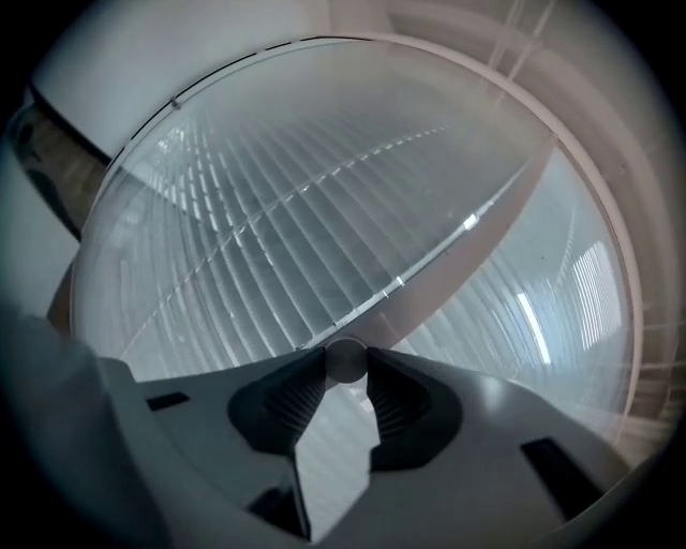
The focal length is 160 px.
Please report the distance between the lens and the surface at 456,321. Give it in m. About 0.137 m.
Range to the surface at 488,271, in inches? About 5.7 in.
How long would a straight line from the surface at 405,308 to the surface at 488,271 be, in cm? About 12.2 cm.
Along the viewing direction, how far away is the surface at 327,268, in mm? About 153 mm.
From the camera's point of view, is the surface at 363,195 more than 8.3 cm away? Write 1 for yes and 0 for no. 1
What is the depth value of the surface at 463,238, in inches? About 4.9 in.
